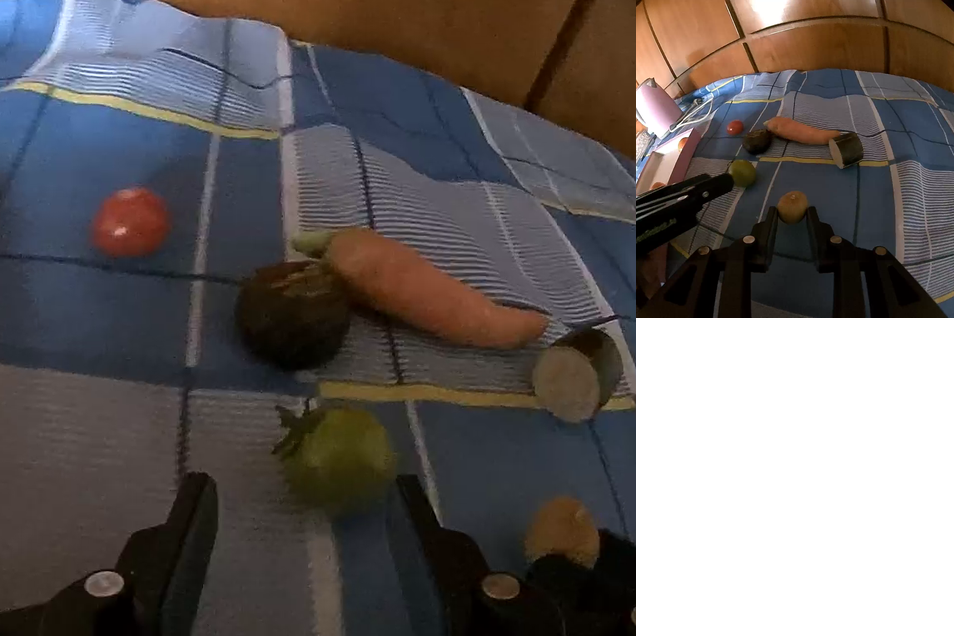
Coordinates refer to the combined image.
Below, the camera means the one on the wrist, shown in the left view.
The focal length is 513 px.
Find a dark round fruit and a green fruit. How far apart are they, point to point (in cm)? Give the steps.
Dark round fruit: pixel (294, 314), depth ≈ 16.9 cm
Green fruit: pixel (342, 459), depth ≈ 13.4 cm
Difference across the image ≈ 4.3 cm
Depth difference = 16.9 − 13.4 = 3.5 cm
Straight-line distance = √(difference across the image² + depth difference²) = √(4.3² + 3.5²) = 5.5 cm
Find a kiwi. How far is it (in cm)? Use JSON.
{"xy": [560, 526], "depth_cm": 13.6}
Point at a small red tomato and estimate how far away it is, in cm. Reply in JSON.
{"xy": [130, 222], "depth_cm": 18.0}
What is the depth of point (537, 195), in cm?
30.5
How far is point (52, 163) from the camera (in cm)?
20.8
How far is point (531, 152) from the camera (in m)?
0.344
